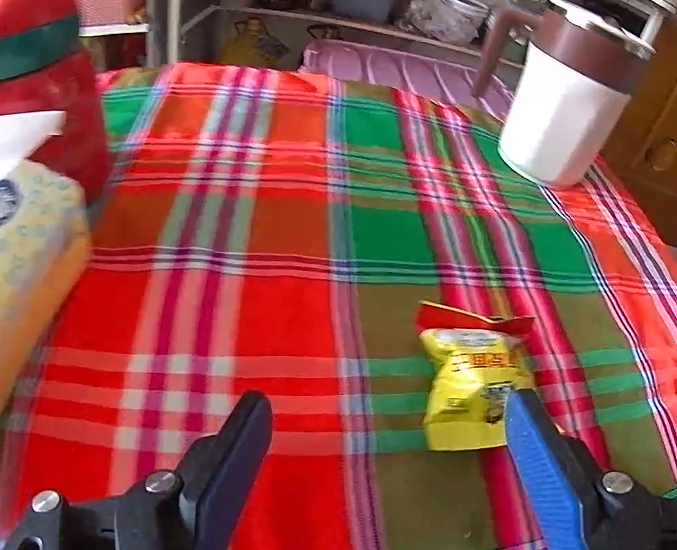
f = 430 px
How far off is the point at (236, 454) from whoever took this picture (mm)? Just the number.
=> 87
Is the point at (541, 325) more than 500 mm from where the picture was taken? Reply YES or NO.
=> NO
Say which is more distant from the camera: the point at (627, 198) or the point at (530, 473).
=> point at (627, 198)
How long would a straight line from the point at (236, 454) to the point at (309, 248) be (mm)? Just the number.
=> 131
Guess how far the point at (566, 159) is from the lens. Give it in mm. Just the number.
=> 271
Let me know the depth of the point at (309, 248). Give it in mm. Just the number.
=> 207
